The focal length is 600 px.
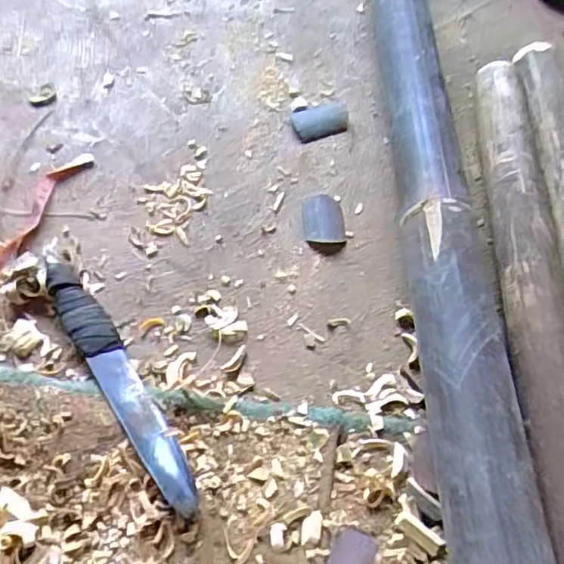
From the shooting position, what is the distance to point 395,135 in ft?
2.070

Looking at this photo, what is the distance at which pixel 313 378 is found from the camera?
1.762ft

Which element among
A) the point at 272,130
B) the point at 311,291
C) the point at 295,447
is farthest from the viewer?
the point at 272,130

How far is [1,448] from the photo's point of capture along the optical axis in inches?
18.95

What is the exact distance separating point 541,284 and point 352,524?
25.9 cm

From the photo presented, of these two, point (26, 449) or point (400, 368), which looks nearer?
point (26, 449)

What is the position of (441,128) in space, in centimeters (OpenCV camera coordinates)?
(15.9, -15.3, 60.0)

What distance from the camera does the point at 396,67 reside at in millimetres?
676

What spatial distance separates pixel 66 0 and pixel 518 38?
23.11 inches

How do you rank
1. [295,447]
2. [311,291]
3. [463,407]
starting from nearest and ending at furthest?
[463,407] → [295,447] → [311,291]

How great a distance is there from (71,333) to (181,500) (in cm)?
17.2

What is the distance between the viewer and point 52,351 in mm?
531

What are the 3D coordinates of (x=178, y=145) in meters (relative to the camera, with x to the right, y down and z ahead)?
(-0.114, -0.151, 0.665)

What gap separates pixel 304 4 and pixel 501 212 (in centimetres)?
42.2

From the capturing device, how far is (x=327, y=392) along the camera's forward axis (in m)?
0.531

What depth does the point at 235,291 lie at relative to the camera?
0.580m

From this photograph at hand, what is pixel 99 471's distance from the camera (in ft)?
1.557

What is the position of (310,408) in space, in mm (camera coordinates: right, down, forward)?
(24, 109, 519)

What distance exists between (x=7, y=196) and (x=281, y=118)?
1.012ft

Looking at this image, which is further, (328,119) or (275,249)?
(328,119)

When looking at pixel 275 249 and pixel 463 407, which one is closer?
pixel 463 407

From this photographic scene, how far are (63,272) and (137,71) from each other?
29.3 centimetres

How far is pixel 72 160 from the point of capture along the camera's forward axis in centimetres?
64.0
